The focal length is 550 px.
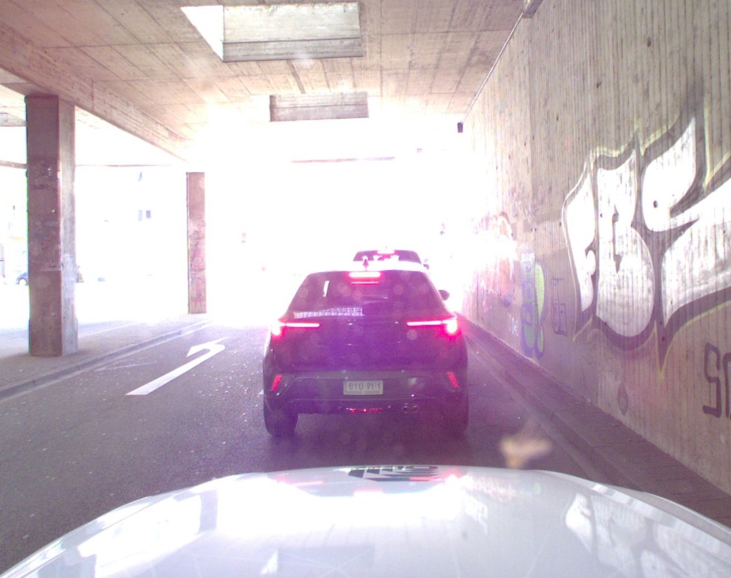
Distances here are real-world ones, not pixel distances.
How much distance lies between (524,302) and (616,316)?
10.5ft

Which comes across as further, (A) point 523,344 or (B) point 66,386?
(A) point 523,344

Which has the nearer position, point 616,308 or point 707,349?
point 707,349

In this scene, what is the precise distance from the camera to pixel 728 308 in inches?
125

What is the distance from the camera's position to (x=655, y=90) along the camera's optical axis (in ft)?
12.8

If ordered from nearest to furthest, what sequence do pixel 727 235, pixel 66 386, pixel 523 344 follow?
pixel 727 235 → pixel 66 386 → pixel 523 344

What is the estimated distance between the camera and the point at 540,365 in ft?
23.5

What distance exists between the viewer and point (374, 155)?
56.2 feet

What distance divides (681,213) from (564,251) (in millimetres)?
2483

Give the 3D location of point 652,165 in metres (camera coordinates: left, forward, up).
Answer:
(-2.16, 3.97, 0.92)

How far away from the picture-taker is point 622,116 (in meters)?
4.44

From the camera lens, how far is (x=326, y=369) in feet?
14.5

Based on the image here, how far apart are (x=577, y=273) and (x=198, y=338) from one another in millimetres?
7935

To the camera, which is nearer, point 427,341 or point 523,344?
point 427,341

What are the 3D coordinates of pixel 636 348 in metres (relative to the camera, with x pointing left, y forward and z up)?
(-2.21, 4.38, -0.47)

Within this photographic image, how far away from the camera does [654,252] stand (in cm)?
402

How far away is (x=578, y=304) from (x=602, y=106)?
200cm

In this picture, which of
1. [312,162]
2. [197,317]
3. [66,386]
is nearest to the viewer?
[66,386]

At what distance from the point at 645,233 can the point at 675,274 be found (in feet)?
1.71

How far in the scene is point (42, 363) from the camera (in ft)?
26.8

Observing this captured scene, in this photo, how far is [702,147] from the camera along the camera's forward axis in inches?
131

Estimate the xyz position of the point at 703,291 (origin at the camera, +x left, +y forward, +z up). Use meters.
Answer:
(-2.18, 3.43, -0.01)

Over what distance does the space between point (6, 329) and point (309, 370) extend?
43.7ft
